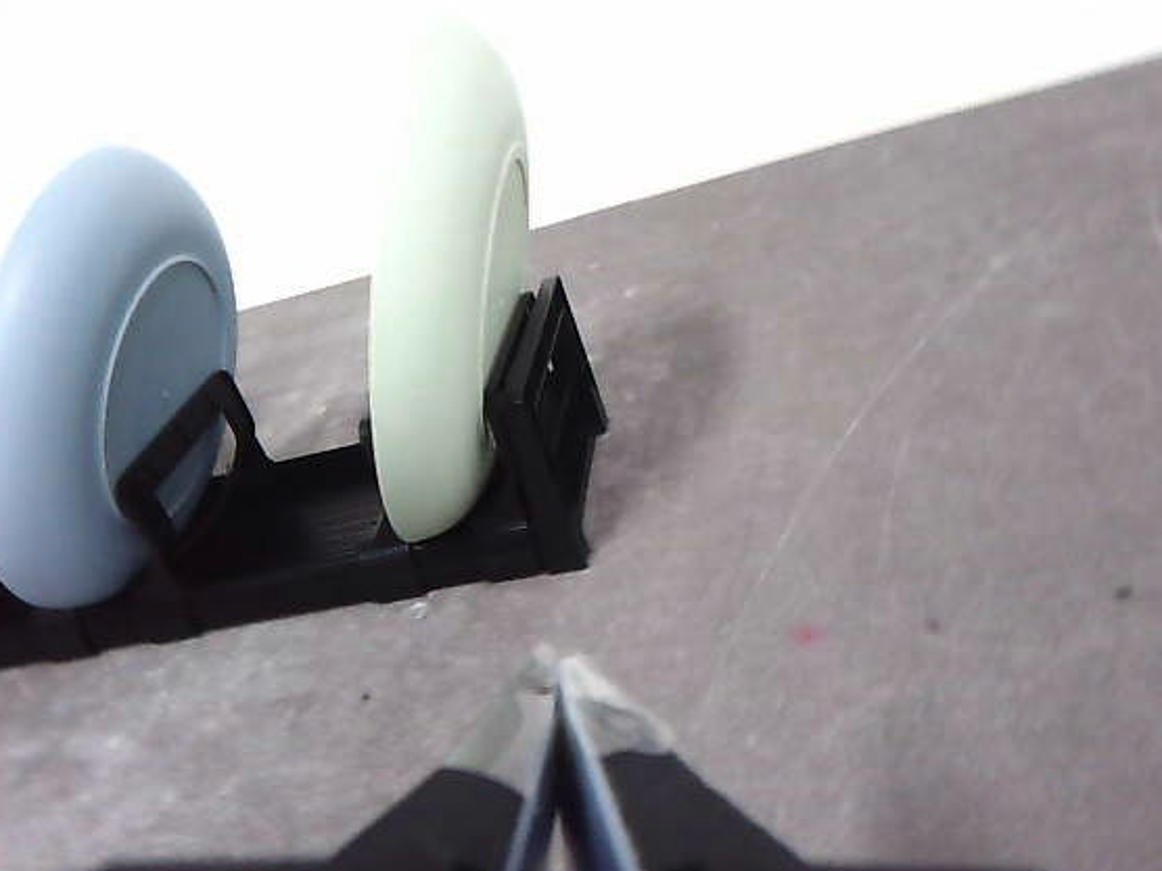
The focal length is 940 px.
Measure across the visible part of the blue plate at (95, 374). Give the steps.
True size ≈ 18.1 cm
Opposite edges: (2, 582), (176, 172)
Size in pixels = √((176 - 2)² + (582 - 172)²) = 445 px
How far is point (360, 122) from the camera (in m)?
0.75
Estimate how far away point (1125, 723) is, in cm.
24.2
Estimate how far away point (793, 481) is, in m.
0.37
